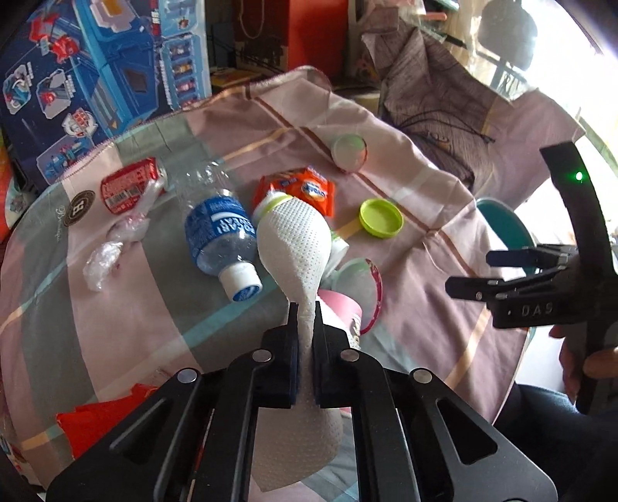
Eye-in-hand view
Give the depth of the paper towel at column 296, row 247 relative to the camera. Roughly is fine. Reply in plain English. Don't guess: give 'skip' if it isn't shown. Roughly 13 cm from the viewpoint.
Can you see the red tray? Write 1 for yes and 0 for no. 0
